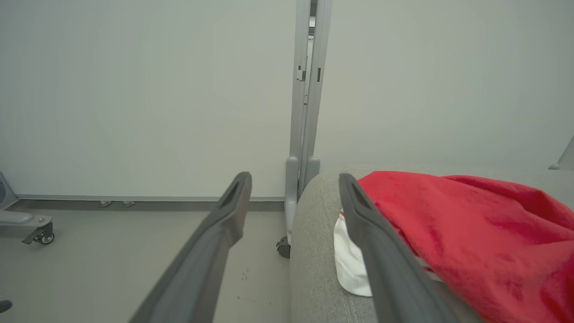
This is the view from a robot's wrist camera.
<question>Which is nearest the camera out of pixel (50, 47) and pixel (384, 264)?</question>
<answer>pixel (384, 264)</answer>
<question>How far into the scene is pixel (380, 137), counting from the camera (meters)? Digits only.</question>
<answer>0.674</answer>
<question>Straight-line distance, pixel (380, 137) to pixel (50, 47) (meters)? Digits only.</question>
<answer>0.917</answer>
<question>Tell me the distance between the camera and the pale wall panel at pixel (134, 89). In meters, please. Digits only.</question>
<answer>0.575</answer>
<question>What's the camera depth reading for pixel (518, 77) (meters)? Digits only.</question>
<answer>0.607</answer>
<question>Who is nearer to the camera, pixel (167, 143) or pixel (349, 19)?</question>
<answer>pixel (349, 19)</answer>
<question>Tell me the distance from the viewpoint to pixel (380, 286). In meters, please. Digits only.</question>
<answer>0.065</answer>
